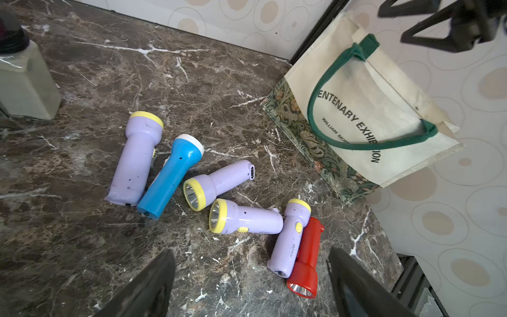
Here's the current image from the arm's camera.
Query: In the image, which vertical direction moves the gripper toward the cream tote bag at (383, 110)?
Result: up
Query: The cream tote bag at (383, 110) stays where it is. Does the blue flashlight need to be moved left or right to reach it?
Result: right
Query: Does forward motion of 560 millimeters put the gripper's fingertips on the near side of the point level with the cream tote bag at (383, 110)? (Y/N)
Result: N
